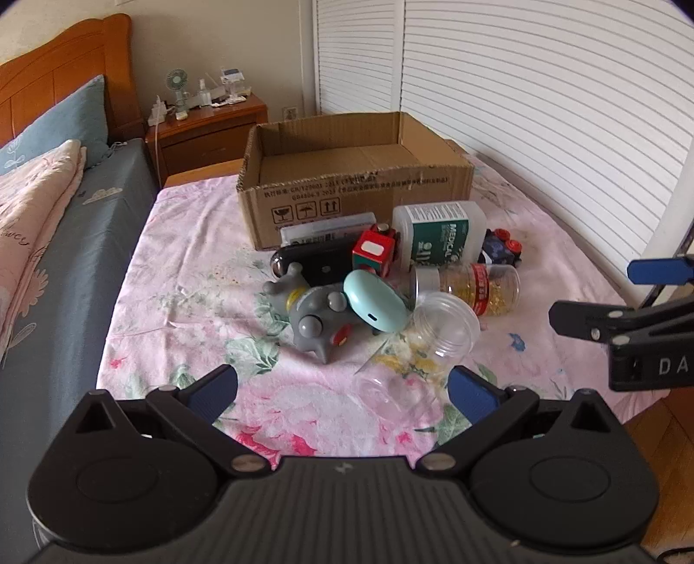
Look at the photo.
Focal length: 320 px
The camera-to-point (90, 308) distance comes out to 0.409 m.
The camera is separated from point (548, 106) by 0.420 m.
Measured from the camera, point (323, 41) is 1.129 m away.
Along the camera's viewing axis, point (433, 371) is 0.240 m out.
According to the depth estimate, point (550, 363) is 0.234 m from the camera.
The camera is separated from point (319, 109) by 1.444 m.
